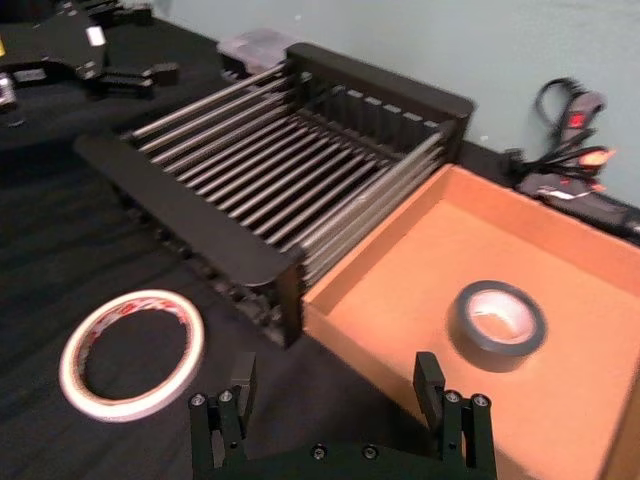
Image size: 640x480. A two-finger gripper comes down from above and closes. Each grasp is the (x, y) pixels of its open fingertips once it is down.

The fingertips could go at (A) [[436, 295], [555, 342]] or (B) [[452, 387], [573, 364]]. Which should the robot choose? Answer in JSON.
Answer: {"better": "A", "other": "slips"}

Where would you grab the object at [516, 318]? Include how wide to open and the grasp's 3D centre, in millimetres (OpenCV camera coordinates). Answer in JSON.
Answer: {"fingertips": [[438, 301], [548, 365]], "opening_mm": 82, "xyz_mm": [119, 61, 279]}

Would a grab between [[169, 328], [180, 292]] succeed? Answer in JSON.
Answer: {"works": false, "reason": "blocked"}

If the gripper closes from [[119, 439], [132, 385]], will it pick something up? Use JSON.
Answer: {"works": true}

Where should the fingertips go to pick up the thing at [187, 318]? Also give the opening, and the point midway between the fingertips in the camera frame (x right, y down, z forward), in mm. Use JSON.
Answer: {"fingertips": [[54, 411], [105, 375]], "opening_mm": 33, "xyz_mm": [-157, 96, 253]}

